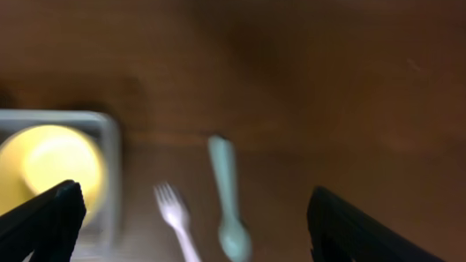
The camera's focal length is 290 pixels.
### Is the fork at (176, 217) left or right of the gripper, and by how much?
Left 2.0cm

